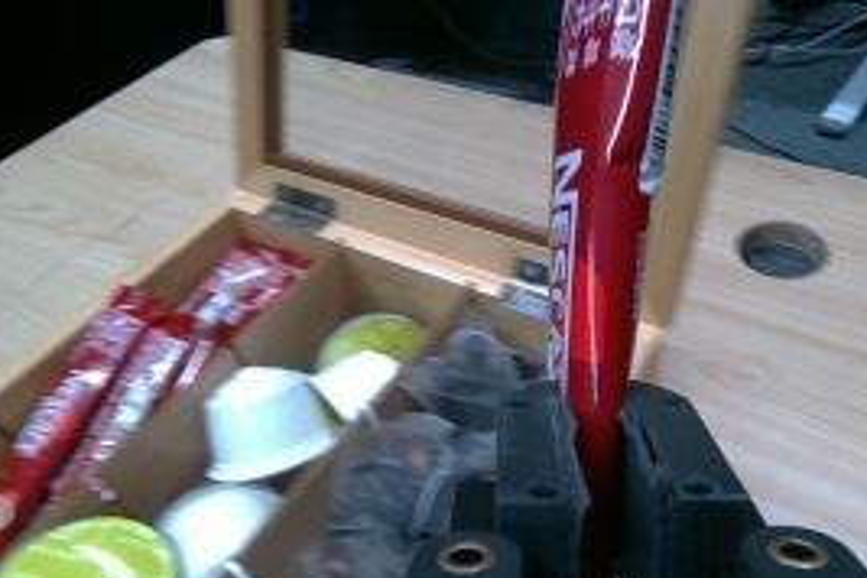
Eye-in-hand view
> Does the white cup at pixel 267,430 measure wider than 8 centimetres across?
nope
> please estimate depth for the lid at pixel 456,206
about 30.0 centimetres
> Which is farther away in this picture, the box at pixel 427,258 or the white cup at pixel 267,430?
the box
